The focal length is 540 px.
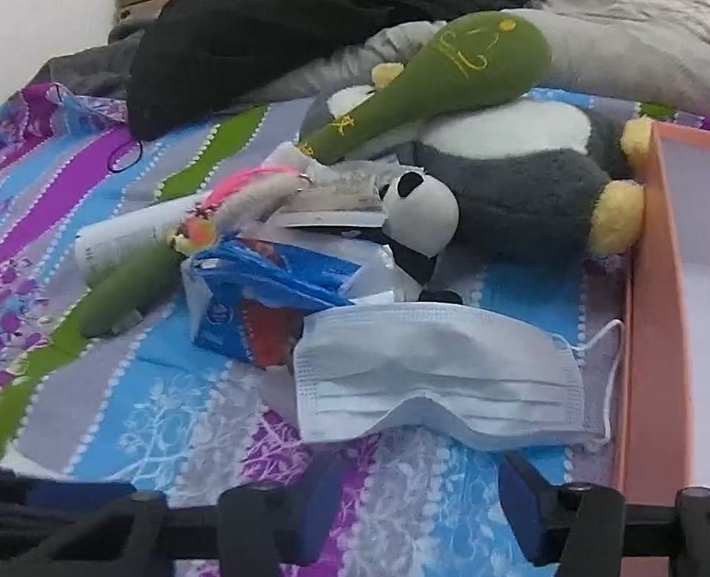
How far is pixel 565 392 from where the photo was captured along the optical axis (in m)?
0.284

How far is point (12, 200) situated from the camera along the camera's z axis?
604 millimetres

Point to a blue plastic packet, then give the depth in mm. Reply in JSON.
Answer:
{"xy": [266, 292], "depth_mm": 320}

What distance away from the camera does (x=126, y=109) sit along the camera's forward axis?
671mm

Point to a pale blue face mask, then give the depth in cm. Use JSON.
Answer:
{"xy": [448, 383], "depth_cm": 28.1}

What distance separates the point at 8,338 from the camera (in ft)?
1.342

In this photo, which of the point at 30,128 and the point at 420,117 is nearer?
the point at 420,117

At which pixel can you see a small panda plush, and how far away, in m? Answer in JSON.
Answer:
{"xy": [415, 215], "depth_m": 0.338}

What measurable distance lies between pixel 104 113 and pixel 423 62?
1.783 feet

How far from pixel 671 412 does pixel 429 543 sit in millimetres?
137

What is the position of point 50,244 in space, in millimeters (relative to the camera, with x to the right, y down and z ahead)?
(-322, -52, 504)

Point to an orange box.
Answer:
(652, 321)

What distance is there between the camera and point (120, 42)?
91.3 centimetres

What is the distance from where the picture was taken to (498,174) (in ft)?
1.132

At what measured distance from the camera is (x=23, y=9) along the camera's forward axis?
1.239 m

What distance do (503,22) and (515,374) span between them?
28.2 centimetres

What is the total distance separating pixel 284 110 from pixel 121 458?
0.448 meters

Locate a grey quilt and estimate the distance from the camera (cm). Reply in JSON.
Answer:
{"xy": [703, 44], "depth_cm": 53.5}

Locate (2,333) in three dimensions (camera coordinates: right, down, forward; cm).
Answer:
(-31.9, 3.3, 41.0)

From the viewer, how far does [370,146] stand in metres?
0.408

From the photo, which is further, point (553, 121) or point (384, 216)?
point (553, 121)

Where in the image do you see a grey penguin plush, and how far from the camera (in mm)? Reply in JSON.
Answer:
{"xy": [528, 182], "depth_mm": 334}

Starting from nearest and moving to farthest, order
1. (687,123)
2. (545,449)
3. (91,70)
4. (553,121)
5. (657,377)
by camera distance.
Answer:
1. (657,377)
2. (545,449)
3. (553,121)
4. (687,123)
5. (91,70)
